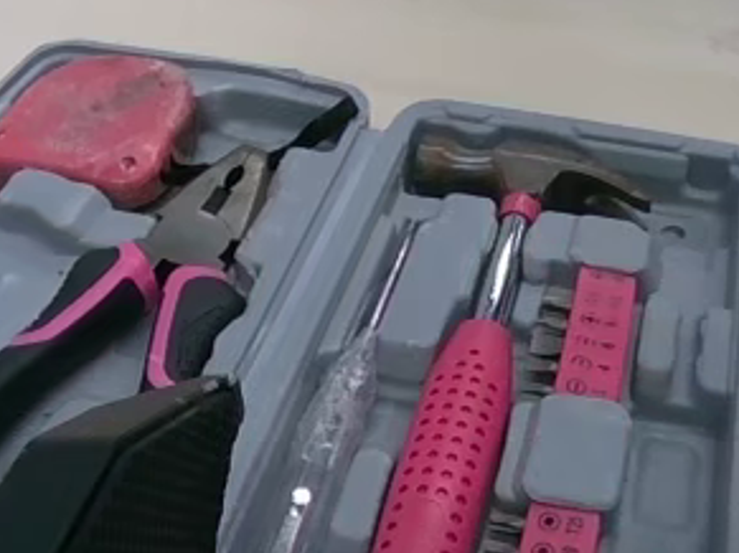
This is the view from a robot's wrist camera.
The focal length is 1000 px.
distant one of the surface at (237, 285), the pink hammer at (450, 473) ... the surface at (237, 285)
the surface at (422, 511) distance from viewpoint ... 8.5 in
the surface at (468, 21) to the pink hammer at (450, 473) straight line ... 9.0 in
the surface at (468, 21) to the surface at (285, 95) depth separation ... 2.5 in
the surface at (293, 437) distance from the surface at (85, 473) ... 6.6 in
